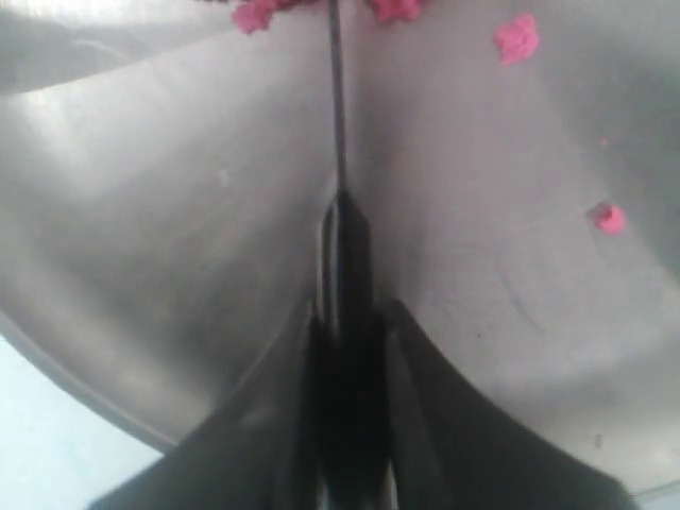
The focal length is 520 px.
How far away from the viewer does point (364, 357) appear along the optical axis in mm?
97

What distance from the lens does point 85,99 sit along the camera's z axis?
0.392 feet

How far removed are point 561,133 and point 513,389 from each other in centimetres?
6.5

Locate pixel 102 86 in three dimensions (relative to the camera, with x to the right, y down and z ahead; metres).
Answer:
(-0.053, -0.033, 0.119)

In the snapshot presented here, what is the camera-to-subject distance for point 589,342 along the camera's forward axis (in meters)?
0.133

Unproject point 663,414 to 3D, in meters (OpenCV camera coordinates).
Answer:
(0.080, 0.045, 0.130)

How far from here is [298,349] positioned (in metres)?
0.098

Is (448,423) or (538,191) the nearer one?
(448,423)

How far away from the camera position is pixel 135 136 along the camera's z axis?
121mm

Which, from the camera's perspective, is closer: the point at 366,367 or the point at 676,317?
the point at 366,367

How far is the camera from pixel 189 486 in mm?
62

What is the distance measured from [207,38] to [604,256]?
0.107m

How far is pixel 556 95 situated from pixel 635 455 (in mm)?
90

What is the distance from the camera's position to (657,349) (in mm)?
132

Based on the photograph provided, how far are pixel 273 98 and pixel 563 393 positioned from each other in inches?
4.03

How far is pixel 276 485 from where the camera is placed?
0.063 meters

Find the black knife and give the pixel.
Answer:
(337, 118)
